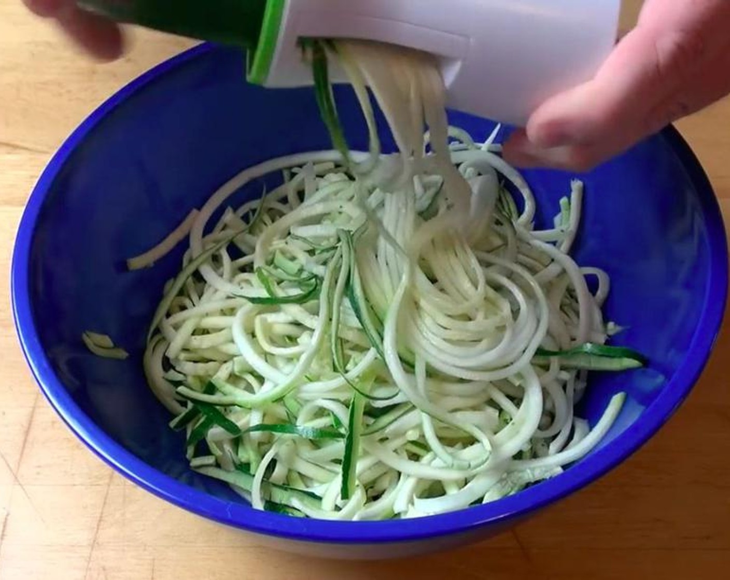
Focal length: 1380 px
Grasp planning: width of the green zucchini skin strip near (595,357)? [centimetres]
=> It measures about 1.0 cm.
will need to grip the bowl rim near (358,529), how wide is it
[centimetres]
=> Roughly 22.8 cm.
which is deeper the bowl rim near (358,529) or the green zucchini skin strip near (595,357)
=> The green zucchini skin strip is farther.
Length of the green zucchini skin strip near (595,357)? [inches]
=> Somewhere around 1.8 in.
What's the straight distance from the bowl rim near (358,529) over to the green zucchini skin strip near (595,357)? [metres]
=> Roughly 0.151 m in a straight line.
